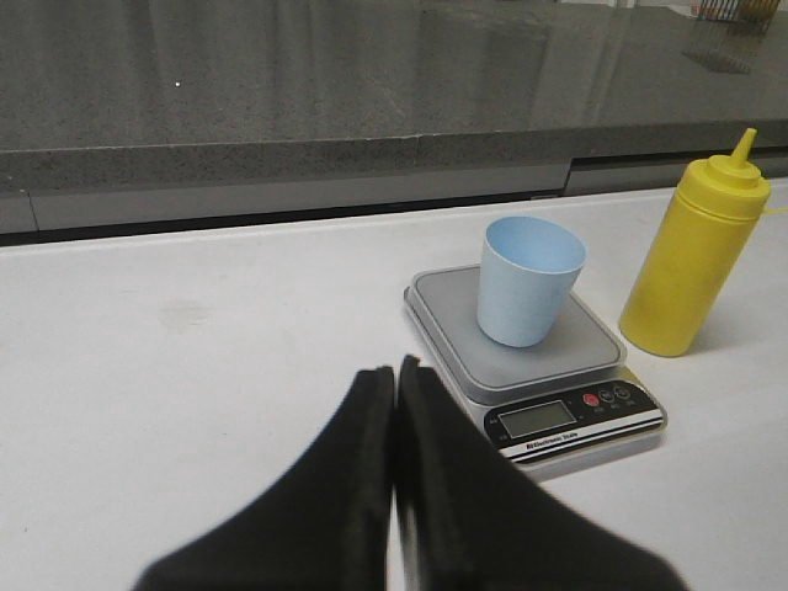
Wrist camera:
If this photo were printed mirror-reversed across a two-page spread, which page would the cup be on, right or left?

left

If the arm must approach the bottle @ (720,196) from the side without crossing over the cup in the image, should it come from the right or left?

right

Which vertical edge of the frame is not the closest one to the bottle @ (720,196), left or right?

left

If you swept your gaze across the photo from one side edge to the other, which edge, left or right, should you start from to reach the scale @ (559,405) as late as possible?

left

